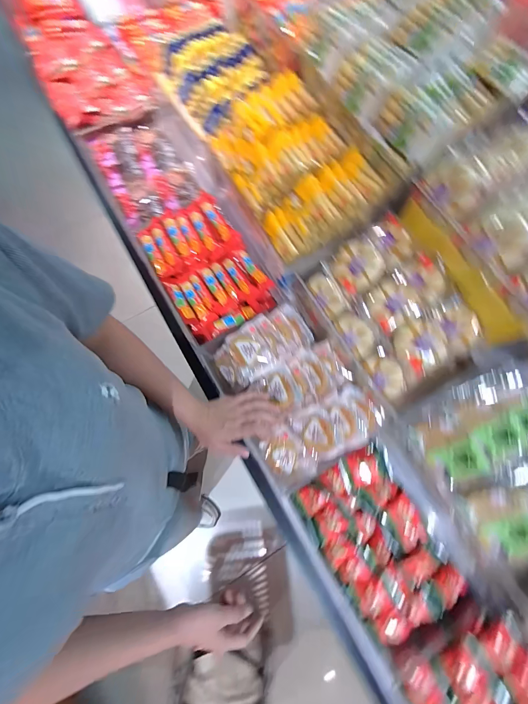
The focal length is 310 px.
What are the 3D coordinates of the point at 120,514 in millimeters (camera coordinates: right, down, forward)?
(-131, 149, 281)

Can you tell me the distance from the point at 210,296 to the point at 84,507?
46.3cm

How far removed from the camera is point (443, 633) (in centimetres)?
49.8

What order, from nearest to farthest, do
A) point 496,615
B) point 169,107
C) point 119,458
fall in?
point 119,458 < point 496,615 < point 169,107

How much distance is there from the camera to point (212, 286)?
0.618 metres

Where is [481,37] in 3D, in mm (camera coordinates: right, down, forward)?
(300, -434, 423)

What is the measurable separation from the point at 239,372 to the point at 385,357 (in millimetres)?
256

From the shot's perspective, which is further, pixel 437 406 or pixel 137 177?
pixel 137 177

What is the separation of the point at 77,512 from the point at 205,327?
1.354ft

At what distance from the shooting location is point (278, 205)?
54.0cm

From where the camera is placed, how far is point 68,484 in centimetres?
21.5

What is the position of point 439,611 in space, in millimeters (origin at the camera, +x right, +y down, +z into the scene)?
(286, 423, 500)

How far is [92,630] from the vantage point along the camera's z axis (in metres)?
0.404

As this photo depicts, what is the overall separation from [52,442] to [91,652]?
0.374 metres

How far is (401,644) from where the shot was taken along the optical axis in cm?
50.1

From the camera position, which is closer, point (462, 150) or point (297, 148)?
point (462, 150)

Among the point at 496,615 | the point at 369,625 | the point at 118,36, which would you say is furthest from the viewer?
the point at 118,36

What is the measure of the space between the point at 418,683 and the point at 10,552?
604mm

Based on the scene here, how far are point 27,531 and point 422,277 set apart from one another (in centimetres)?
56.1

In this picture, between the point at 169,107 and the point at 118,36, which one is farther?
the point at 118,36

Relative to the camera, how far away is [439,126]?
0.424 metres

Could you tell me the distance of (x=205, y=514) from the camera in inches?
49.34

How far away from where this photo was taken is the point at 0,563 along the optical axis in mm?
183
